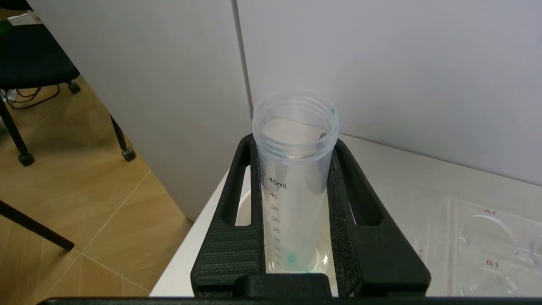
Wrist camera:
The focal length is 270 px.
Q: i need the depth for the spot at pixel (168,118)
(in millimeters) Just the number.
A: 542
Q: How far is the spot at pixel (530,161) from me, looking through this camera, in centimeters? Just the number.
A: 25.9
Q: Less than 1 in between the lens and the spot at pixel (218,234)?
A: nope
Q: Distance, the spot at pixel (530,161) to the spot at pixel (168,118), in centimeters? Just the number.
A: 53.5
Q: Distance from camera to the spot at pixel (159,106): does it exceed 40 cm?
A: yep
